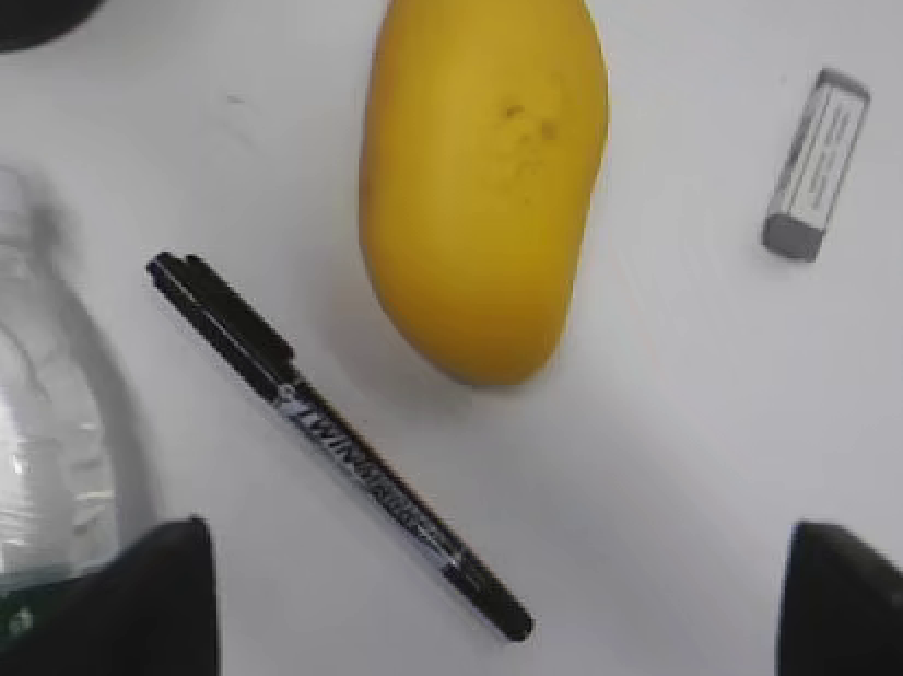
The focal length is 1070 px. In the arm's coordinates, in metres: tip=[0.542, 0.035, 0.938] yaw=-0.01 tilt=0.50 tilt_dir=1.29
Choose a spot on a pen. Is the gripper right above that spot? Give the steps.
Pen: at (339, 445)
Where the gripper would land: (394, 518)
Gap right in the picture ≈ -0.015 m
Gap up in the picture ≈ 0.019 m
Picture right, in the arm's axes = (cos(yaw), sin(yaw)) = (cos(-0.01), sin(-0.01)) = (1.000, -0.010)
Picture up, in the arm's axes = (-sin(yaw), cos(yaw)) = (0.010, 1.000)
Move = gap right × picture right + gap up × picture up = -0.015 × (1.000, -0.010) + 0.019 × (0.010, 1.000) = (-0.015, 0.019) m
New position = tip + move = (0.542, 0.035) + (-0.015, 0.019) = (0.527, 0.054) m
Distance to move = √((-0.015)² + 0.019²) = 0.024 m
Lined up (within 0.02 m)? 0.024 ≥ 0.02, so no
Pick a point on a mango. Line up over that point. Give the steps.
Mango: at (484, 143)
Where the gripper would land: (394, 518)
Gap right in the picture ≈ 0.016 m
Gap up in the picture ≈ 0.088 m
Picture right, in the arm's axes = (cos(yaw), sin(yaw)) = (cos(-0.01), sin(-0.01)) = (1.000, -0.010)
Picture up, in the arm's axes = (-sin(yaw), cos(yaw)) = (0.010, 1.000)
Move = gap right × picture right + gap up × picture up = 0.016 × (1.000, -0.010) + 0.088 × (0.010, 1.000) = (0.017, 0.088) m
New position = tip + move = (0.542, 0.035) + (0.017, 0.088) = (0.559, 0.123) m
Distance to move = √(0.017² + 0.088²) = 0.090 m
Lined up to begin with (within 0.02 m)? 0.090 ≥ 0.02, so no
